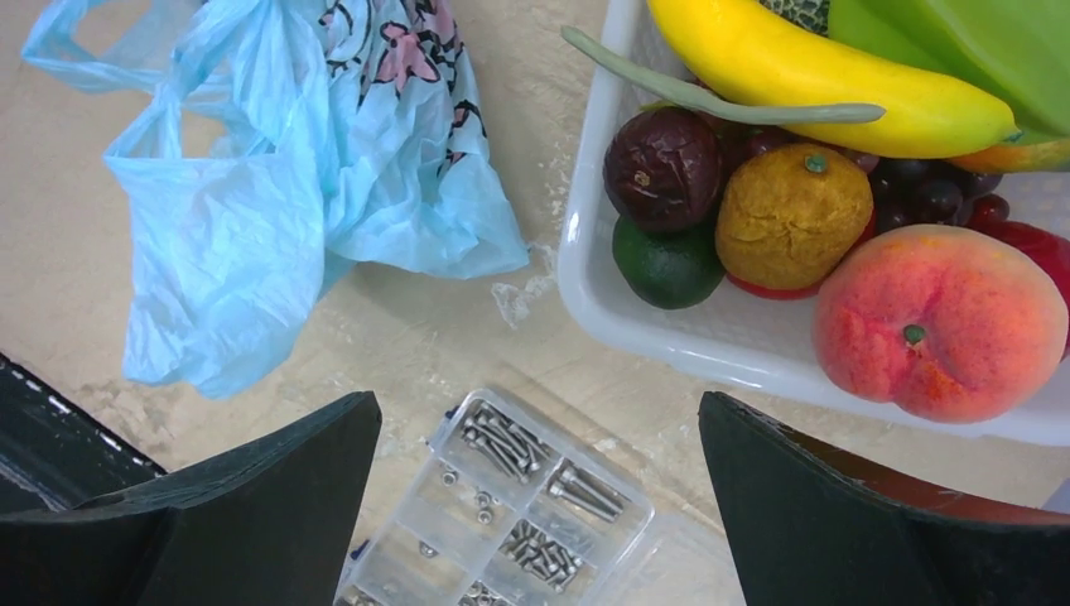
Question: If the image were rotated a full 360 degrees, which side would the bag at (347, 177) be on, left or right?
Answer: left

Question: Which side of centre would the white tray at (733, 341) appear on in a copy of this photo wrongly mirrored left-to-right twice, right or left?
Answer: right

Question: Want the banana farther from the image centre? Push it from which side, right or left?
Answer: left

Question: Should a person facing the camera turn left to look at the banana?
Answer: yes

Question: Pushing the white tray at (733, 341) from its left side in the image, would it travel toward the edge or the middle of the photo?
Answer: the edge

